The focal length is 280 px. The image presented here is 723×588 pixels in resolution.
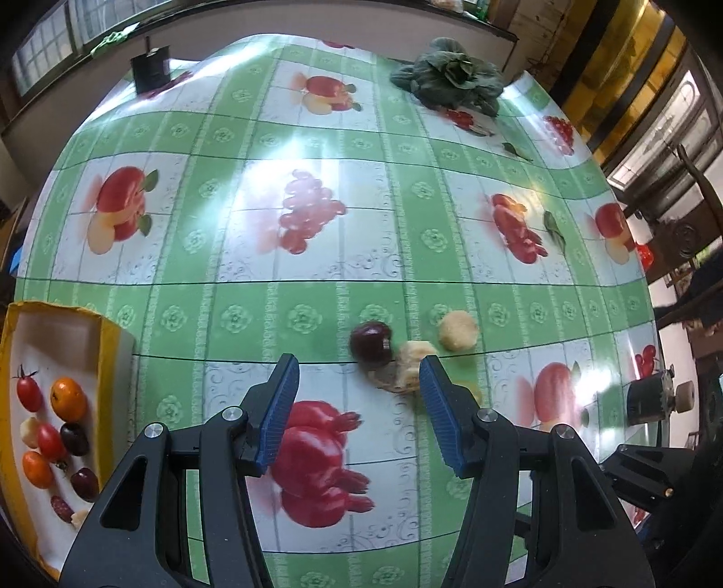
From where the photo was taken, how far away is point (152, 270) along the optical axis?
0.185 m

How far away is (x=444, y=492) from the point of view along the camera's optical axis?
0.492ft

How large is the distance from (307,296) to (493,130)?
1.250 ft

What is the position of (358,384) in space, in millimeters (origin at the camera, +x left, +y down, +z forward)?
(0, 58, 175)

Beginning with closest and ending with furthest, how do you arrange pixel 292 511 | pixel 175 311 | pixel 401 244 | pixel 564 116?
pixel 292 511, pixel 175 311, pixel 401 244, pixel 564 116

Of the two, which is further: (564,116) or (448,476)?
(564,116)

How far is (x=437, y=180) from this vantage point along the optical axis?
26.0 cm

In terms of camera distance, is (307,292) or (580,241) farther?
(580,241)

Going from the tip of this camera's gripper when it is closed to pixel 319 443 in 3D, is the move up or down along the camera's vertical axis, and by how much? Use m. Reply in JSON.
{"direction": "down", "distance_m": 0.058}

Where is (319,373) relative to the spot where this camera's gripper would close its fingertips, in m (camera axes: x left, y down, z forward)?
(0.025, 0.016, 0.044)

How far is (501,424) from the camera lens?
6.9cm

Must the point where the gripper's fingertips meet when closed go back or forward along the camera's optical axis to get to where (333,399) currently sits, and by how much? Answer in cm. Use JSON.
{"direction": "forward", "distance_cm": 3.8}

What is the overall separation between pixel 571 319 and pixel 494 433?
23.3cm

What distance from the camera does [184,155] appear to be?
0.212 meters

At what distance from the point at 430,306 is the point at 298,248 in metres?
0.109

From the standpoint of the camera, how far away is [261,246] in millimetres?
204

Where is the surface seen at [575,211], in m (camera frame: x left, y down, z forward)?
(-0.305, -0.117, 0.289)

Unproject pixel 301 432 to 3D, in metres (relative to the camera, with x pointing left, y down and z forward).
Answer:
(0.036, 0.086, 0.158)

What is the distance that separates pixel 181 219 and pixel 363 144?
0.198 meters

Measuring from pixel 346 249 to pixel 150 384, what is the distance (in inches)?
7.17

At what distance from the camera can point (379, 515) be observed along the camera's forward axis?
14.0 centimetres

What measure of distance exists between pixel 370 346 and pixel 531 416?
0.490 ft

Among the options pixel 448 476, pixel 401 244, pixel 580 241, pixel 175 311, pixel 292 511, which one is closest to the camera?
pixel 292 511

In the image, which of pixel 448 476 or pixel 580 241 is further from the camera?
pixel 580 241

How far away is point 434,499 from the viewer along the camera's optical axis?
148mm

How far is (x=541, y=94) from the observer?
1.056 feet

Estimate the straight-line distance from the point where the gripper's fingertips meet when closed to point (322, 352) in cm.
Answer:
5.5
